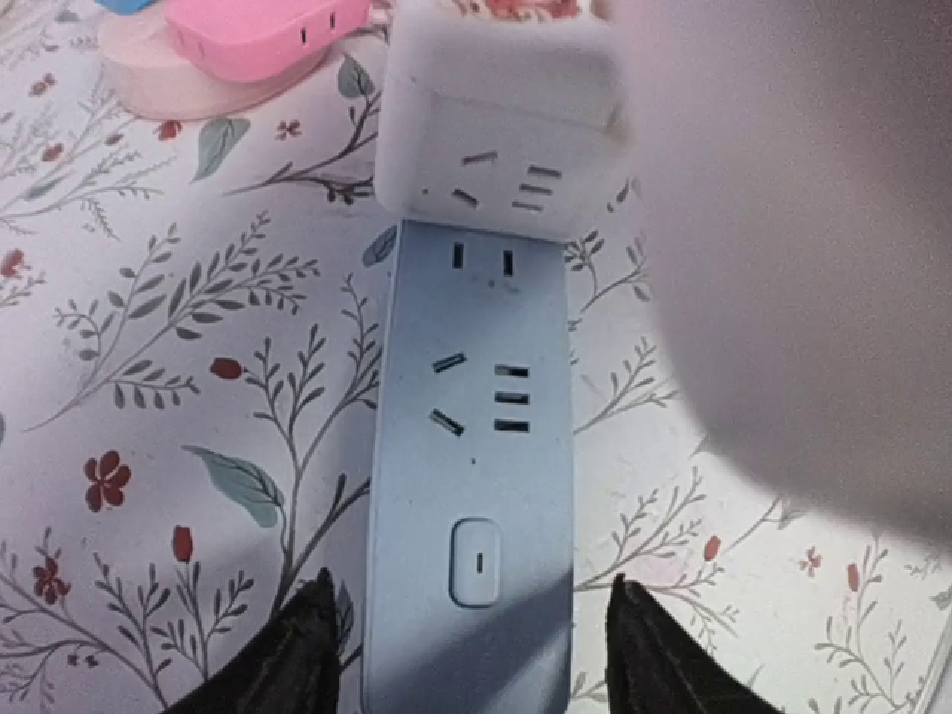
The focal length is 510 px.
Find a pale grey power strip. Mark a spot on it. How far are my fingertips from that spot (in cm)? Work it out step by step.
Where the fingertips would meet: at (472, 607), depth ~ 9.4 cm
Pale grey power strip: at (467, 625), depth ~ 9.1 cm
Forward = object depth - fingertip depth = 9.1 - 9.4 = -0.3 cm
Right of the fingertips ~ -0.1 cm
Down from the fingertips ~ 0.3 cm
Distance = sqrt(forward**2 + right**2 + down**2) = sqrt((-0.3)**2 + (-0.1)**2 + 0.3**2) = 0.4 cm
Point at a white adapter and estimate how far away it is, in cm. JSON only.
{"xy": [503, 140], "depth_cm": 9.5}
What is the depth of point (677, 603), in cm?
12.5
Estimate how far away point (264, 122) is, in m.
0.166
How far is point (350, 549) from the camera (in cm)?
11.8
